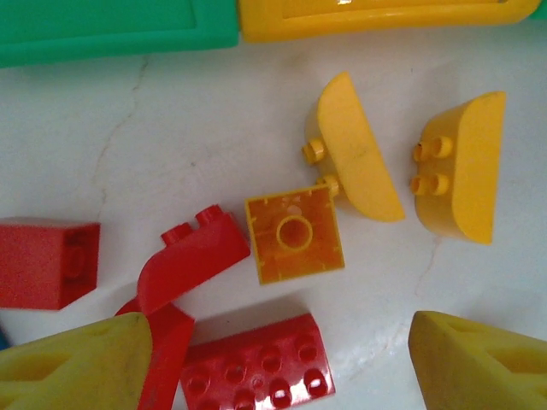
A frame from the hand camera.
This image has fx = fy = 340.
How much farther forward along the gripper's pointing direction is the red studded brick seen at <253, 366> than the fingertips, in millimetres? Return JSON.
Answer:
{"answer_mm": 30}
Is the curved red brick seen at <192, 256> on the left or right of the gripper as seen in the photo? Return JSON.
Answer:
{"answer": "left"}
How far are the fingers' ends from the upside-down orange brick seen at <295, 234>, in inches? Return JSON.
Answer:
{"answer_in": 1.6}
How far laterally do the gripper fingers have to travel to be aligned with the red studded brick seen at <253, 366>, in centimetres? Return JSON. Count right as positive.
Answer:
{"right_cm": -1.1}
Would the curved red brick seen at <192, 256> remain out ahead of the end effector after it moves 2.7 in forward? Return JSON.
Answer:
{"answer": false}
